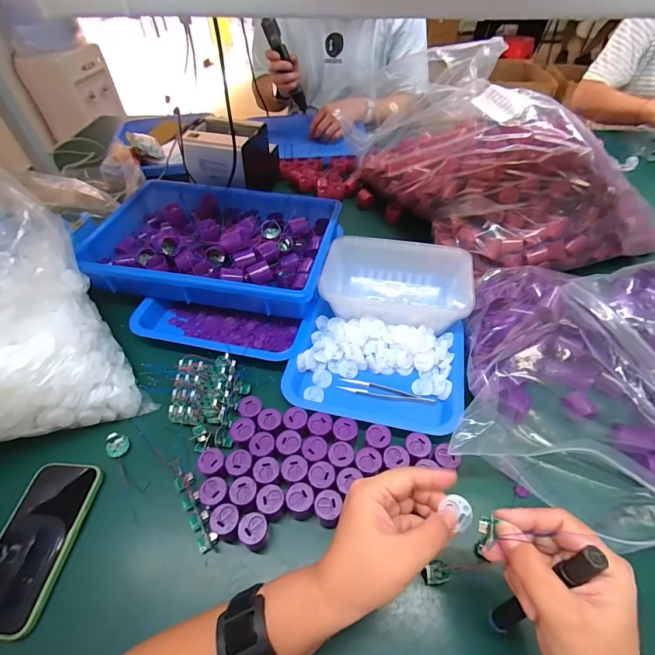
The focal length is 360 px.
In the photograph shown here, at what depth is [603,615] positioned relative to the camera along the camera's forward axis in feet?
0.715

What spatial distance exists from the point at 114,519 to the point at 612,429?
0.574 m

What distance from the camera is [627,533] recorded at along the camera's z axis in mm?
361

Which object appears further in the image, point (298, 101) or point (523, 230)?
point (298, 101)

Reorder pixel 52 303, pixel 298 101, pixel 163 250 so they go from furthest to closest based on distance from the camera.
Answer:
1. pixel 298 101
2. pixel 163 250
3. pixel 52 303

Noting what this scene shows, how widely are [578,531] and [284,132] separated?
115.9 cm

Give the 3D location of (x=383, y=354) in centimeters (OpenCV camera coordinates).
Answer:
(7.6, 3.7, 49.9)

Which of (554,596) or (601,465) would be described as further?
(601,465)

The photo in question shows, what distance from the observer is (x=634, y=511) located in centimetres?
37.0

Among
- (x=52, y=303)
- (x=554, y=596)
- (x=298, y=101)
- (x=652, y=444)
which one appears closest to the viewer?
(x=554, y=596)

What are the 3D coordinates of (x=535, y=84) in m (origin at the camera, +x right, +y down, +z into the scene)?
(1.286, -1.499, 2.251)

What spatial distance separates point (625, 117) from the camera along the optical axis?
981 millimetres

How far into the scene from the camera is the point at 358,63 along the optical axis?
0.993 m

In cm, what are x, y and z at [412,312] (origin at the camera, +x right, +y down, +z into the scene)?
(12.7, -2.3, 54.6)

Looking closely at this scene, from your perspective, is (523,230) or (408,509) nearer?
(408,509)

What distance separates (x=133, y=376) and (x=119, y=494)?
14.5cm

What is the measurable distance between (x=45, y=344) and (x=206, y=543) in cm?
27.8

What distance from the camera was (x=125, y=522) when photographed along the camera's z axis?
1.291 feet

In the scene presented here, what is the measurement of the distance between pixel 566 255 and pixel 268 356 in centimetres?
48.9

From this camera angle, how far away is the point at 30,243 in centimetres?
45.3

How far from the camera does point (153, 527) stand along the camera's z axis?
0.387m

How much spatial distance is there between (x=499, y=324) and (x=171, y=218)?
54.3cm

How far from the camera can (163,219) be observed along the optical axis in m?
0.626
